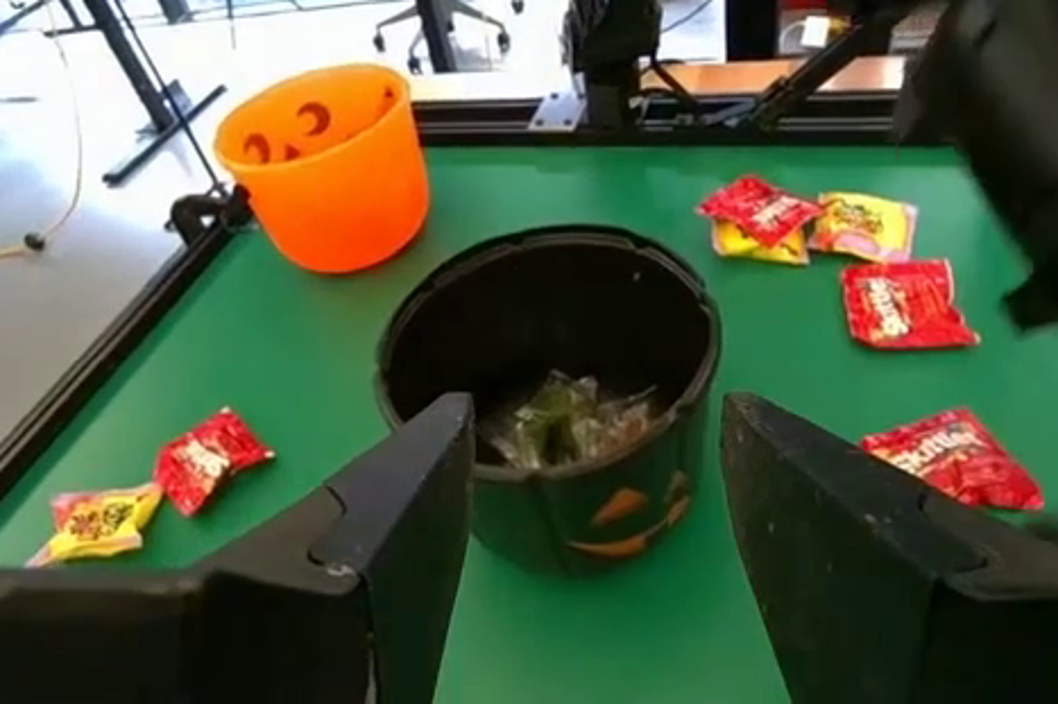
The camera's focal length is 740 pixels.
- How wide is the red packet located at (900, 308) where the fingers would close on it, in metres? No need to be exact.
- 0.07 m
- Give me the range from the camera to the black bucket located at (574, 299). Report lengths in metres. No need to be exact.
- 0.46 m
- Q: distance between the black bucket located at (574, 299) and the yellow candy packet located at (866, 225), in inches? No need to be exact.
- 10 in
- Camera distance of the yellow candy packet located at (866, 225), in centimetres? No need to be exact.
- 56 cm
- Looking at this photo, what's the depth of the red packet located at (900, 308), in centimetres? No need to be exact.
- 50 cm
